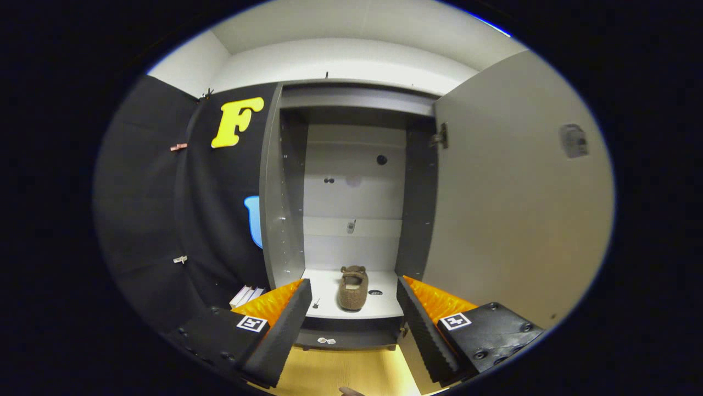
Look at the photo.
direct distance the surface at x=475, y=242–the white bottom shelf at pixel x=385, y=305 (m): 0.321
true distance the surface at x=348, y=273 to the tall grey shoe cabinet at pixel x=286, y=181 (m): 0.326
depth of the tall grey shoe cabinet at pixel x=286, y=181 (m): 0.405
